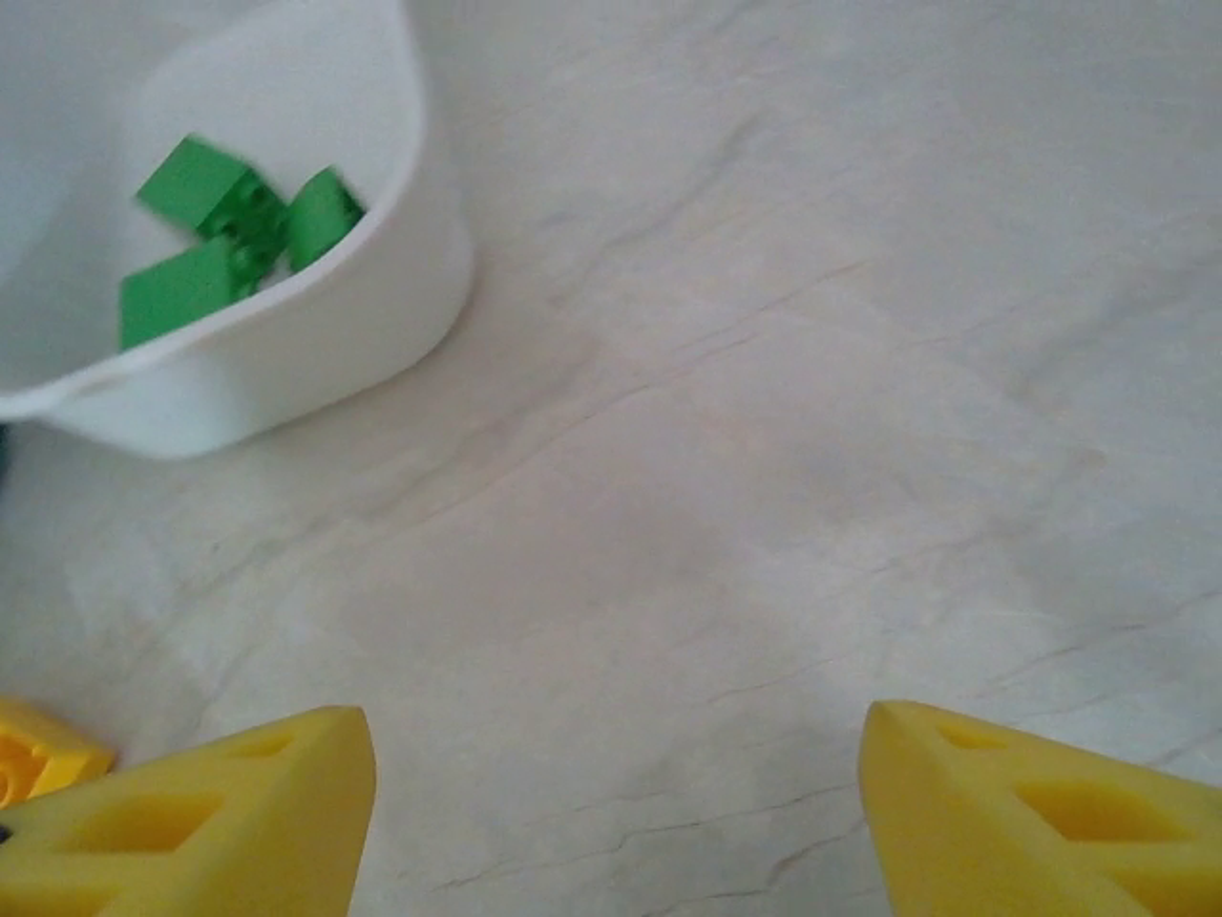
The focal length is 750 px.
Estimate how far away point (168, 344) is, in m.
0.19
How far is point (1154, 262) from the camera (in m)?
0.20
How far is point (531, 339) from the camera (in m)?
0.24
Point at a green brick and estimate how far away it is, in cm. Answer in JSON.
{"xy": [325, 211], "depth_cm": 23.8}
